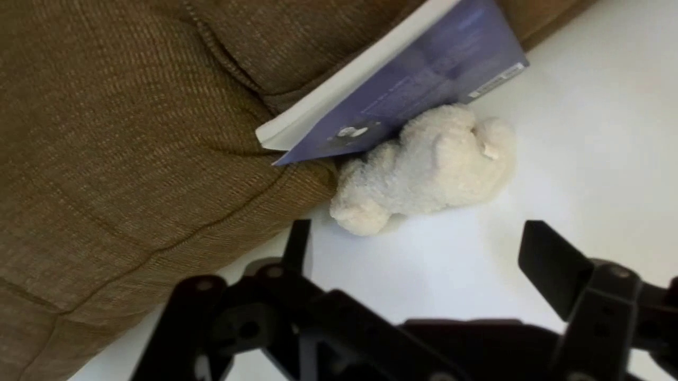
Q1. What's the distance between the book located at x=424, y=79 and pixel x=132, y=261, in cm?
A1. 29.3 cm

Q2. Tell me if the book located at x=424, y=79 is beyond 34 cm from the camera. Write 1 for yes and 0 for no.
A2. 0

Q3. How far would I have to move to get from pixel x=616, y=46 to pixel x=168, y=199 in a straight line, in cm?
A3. 39.4 cm

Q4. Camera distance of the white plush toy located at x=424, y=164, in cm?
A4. 31.3 cm

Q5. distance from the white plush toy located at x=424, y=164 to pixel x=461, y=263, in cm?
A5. 12.0 cm

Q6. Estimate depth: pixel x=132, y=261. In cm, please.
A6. 35.0 cm

